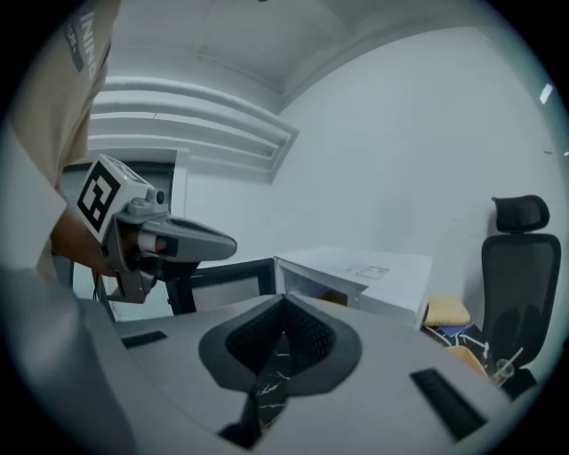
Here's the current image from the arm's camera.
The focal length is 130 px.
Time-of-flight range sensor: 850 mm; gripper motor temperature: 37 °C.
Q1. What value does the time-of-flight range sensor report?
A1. The time-of-flight range sensor reports 850 mm.

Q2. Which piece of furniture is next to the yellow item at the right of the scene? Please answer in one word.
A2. Chair

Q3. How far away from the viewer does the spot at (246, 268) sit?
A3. Roughly 41.8 centimetres

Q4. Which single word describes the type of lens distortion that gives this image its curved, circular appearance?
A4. Fisheye

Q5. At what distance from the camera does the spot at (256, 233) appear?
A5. Roughly 141.6 centimetres

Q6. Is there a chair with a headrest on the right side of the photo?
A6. Yes, a black chair with a headrest stands on the right side.

